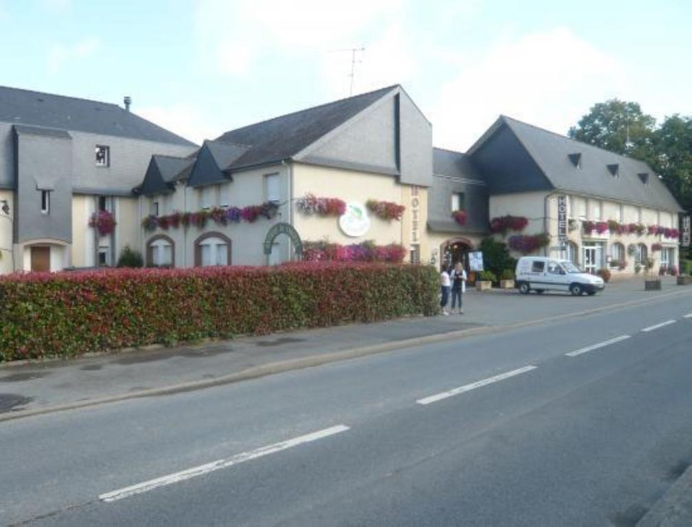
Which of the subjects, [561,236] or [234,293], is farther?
[561,236]

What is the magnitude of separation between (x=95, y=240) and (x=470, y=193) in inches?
866

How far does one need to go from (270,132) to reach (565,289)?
1609 cm

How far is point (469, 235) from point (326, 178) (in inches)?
610

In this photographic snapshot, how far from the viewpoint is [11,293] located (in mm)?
11391

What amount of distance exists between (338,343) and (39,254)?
954 inches

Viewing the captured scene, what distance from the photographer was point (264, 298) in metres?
15.3

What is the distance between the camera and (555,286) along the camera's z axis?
31719 millimetres

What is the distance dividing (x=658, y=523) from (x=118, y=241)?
34.2m

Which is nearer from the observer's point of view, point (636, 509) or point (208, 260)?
point (636, 509)

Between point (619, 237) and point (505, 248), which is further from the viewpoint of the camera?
point (619, 237)

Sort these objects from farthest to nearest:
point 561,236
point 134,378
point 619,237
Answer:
point 619,237 → point 561,236 → point 134,378

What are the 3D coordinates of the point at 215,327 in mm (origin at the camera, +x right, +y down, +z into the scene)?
(-2800, 1381, 14203)

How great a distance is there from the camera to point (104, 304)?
489 inches

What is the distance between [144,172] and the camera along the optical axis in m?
37.6

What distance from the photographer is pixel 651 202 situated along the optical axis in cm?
5144

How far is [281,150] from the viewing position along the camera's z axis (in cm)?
2678

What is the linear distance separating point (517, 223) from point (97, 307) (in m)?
31.3

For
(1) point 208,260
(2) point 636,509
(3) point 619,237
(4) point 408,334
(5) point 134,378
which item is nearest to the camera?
(2) point 636,509

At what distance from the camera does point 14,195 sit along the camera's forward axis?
104ft

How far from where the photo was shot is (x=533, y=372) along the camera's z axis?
1043 cm

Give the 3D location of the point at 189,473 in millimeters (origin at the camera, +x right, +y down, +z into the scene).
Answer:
(-1326, 1787, 5605)

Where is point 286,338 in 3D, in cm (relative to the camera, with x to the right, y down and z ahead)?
(-132, 167, 1463)
